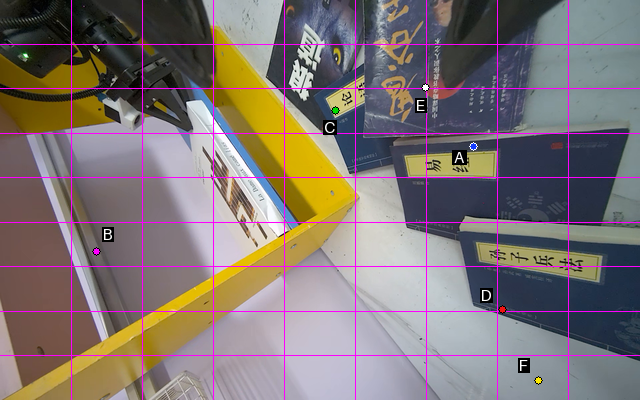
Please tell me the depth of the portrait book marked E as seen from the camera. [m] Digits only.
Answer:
0.236
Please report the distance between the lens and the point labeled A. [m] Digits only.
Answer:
0.231
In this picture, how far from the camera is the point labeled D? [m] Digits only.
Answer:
0.284
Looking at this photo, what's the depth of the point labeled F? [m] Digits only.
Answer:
0.294
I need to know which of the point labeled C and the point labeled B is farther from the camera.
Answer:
point labeled B
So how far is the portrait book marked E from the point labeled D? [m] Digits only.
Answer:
0.271
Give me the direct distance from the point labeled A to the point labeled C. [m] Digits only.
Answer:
0.192
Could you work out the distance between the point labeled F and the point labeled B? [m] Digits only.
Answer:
0.740
